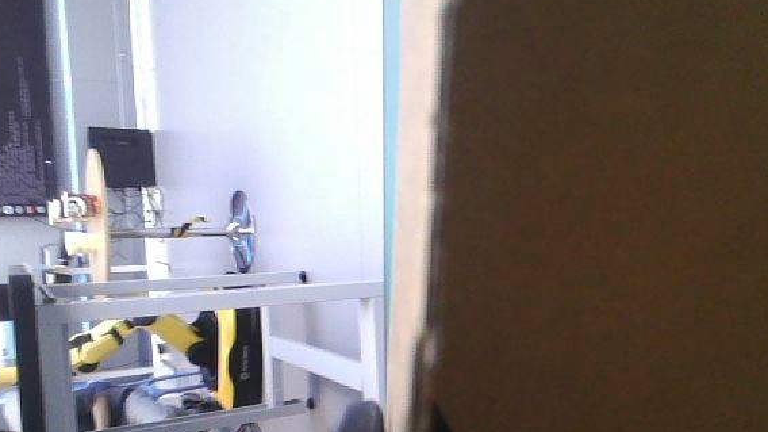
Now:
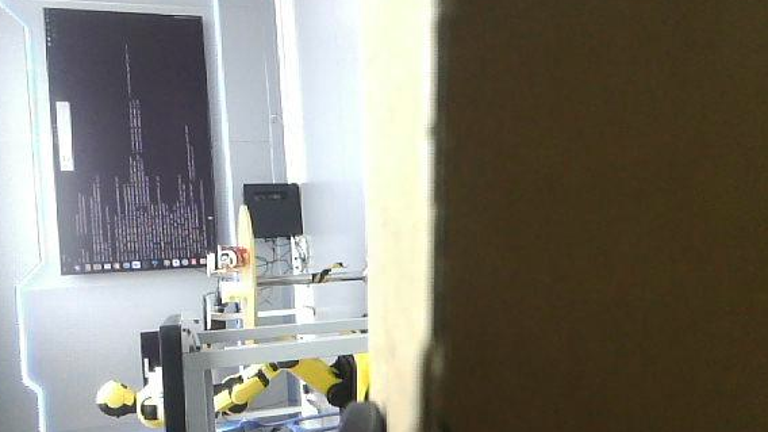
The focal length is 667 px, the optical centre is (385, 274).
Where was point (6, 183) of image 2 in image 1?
out of view
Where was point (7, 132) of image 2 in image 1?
out of view
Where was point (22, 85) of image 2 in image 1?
out of view
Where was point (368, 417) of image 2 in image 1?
on the gripper
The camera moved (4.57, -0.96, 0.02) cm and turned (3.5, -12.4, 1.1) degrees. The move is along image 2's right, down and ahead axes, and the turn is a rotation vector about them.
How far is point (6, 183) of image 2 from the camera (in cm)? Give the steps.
In image 1: out of view, so can't triangulate
Depth by eye ~ 395.1 cm
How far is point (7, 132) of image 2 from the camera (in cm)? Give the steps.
In image 1: out of view, so can't triangulate
Depth by eye ~ 393.5 cm
